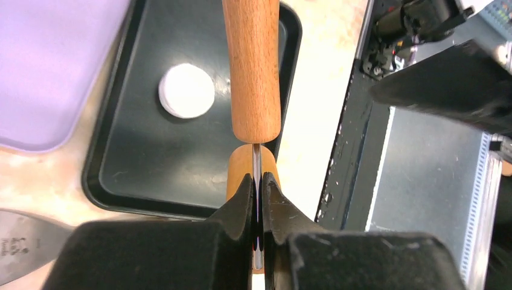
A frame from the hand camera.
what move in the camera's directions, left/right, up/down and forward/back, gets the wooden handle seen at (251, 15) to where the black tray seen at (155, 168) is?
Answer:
Left: 13.5 cm / down: 9.0 cm / forward: 22.7 cm.
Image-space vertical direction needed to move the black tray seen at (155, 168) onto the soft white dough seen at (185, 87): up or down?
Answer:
Up.
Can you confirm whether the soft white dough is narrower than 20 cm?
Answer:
Yep.
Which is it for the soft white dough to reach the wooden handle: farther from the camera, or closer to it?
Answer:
Closer.
